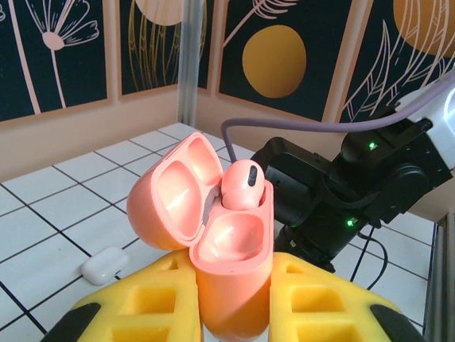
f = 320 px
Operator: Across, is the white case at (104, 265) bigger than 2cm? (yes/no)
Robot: yes
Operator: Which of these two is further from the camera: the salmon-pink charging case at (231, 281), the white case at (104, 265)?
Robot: the white case
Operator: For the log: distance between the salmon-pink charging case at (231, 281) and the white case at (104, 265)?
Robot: approximately 16.0in
